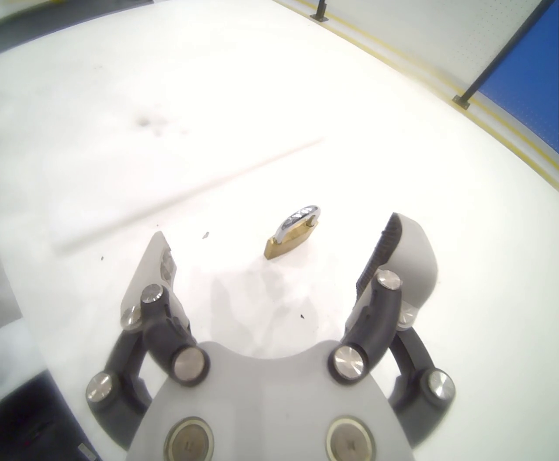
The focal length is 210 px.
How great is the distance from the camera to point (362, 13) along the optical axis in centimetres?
169.7

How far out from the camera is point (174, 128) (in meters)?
0.244

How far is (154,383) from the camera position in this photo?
13.6 cm

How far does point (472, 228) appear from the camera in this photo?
0.238m

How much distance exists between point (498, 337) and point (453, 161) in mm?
222

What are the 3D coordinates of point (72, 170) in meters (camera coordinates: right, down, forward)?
(-0.206, -0.053, 0.199)

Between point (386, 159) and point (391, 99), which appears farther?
point (391, 99)

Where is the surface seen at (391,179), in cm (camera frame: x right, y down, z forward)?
(14.0, -5.4, 25.4)

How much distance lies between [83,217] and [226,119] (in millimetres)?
184

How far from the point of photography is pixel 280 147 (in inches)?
9.89

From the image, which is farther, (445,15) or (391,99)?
(445,15)

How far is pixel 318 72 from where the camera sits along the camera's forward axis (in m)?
0.334

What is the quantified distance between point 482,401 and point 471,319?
0.069m

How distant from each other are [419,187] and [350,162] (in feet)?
0.295

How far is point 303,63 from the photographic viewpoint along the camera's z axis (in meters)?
0.341

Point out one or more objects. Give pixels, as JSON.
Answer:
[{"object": "small brass padlock", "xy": [290, 238]}]

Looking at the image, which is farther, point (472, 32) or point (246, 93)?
point (472, 32)

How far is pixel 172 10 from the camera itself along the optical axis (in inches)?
14.78
